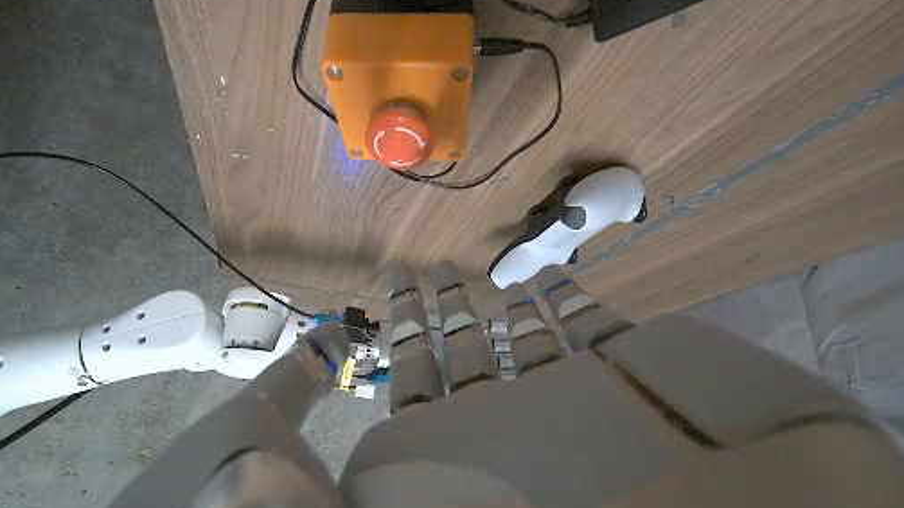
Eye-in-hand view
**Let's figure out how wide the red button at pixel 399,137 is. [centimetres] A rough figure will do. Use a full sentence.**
The width across the red button at pixel 399,137 works out to 4 cm.

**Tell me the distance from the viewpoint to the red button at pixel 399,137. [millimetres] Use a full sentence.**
In this image, the depth of the red button at pixel 399,137 is roughly 221 mm.

